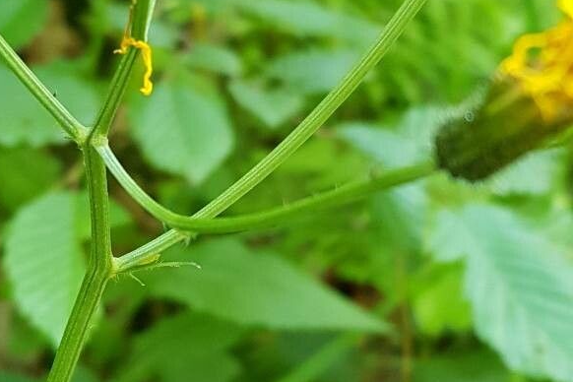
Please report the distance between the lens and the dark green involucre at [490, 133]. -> roughly 5.5 in
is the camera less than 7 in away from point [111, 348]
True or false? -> false
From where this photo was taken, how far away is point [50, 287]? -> roughly 8.5 in
